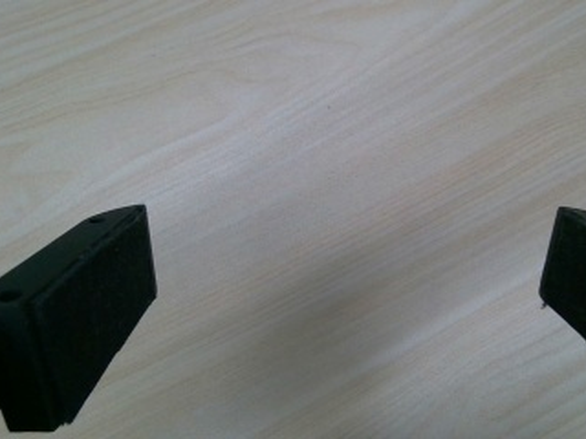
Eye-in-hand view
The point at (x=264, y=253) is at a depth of 6.5 inches.
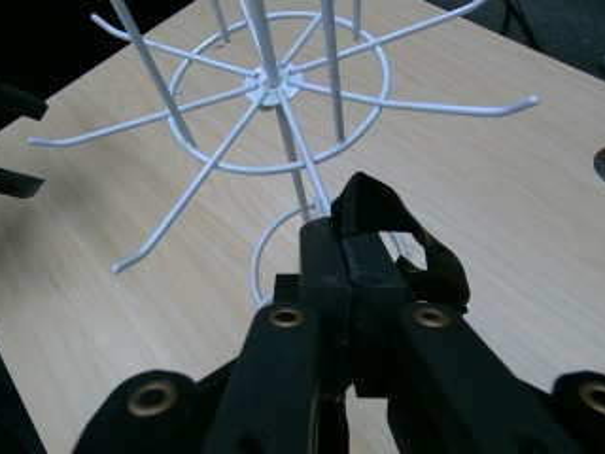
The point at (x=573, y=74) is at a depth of 16.5 inches.
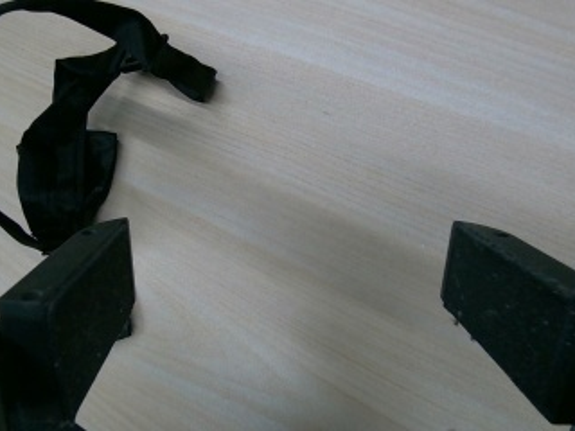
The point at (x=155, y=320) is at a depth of 6.5 inches.
